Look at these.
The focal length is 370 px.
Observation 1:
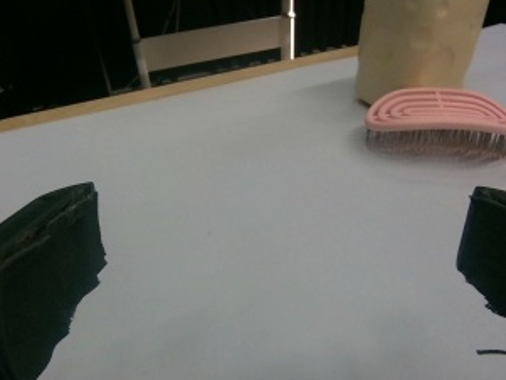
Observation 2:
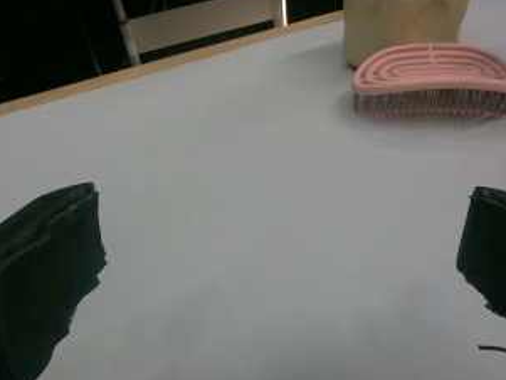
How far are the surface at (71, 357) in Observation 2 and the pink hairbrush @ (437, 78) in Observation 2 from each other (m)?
roughly 0.277 m
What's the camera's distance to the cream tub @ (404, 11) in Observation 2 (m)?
roughly 0.283 m
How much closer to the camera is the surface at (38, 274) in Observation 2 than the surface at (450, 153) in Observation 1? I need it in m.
0.236 m
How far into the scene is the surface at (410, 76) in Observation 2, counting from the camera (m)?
roughly 0.265 m
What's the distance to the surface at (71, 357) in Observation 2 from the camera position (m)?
roughly 0.157 m
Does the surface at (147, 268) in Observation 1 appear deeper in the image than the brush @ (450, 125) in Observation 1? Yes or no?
no
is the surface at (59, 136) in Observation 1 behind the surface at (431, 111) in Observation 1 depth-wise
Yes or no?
yes
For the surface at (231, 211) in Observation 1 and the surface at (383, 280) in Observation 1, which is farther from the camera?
the surface at (231, 211) in Observation 1
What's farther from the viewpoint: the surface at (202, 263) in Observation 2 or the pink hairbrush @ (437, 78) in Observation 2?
the pink hairbrush @ (437, 78) in Observation 2
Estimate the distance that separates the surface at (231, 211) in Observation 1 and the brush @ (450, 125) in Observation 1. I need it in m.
roughly 0.177 m
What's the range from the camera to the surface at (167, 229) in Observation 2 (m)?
roughly 0.212 m
